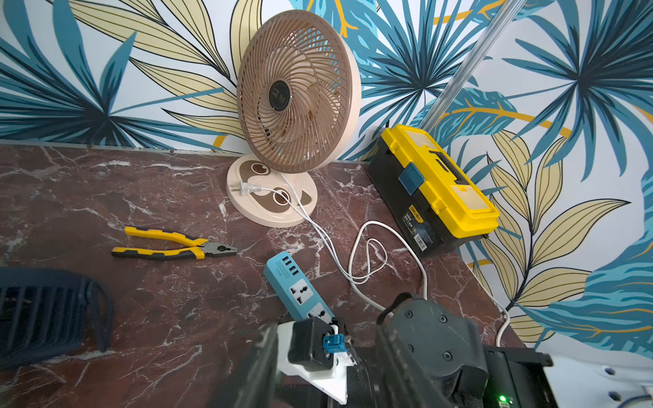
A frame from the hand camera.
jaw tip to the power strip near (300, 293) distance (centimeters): 32.4
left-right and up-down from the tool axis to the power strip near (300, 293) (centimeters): left: 4.4, down: 22.7
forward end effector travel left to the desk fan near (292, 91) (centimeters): 34.0
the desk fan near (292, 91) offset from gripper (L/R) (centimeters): left: 5.2
